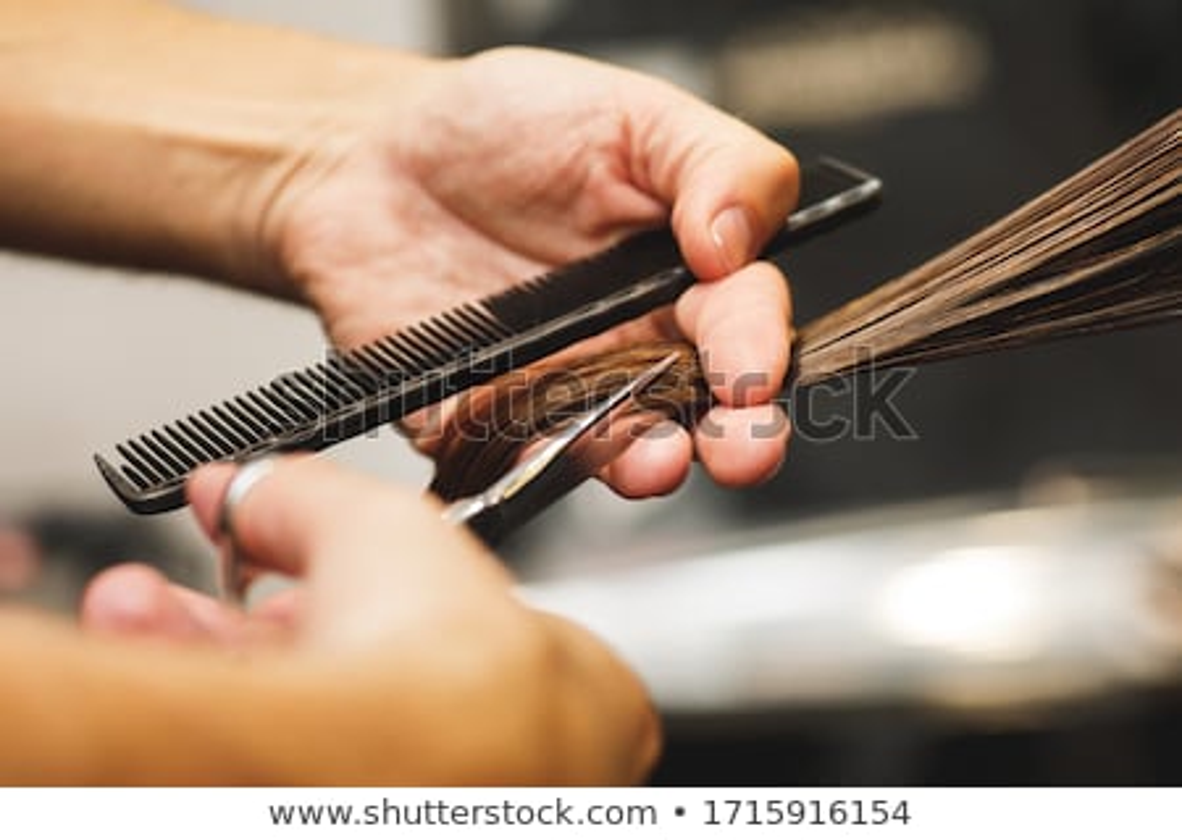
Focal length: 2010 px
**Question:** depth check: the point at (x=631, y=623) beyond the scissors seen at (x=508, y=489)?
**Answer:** yes

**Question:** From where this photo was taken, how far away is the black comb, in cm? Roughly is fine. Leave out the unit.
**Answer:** 45

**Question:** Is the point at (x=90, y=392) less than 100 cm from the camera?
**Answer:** yes

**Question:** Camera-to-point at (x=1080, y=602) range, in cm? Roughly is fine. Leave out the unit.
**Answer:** 54

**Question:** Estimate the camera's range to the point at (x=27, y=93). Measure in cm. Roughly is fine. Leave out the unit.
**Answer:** 53

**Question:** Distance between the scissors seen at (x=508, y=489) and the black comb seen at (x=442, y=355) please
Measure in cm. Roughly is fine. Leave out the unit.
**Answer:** 6

